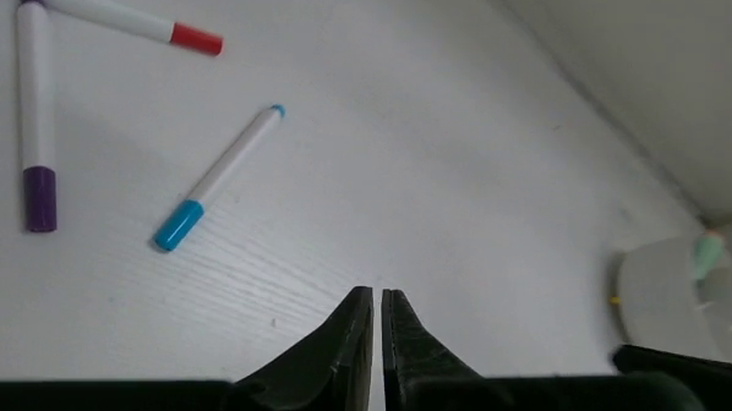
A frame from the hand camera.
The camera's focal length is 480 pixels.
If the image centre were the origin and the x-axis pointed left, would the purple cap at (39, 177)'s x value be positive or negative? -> positive
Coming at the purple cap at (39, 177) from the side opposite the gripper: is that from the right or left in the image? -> left
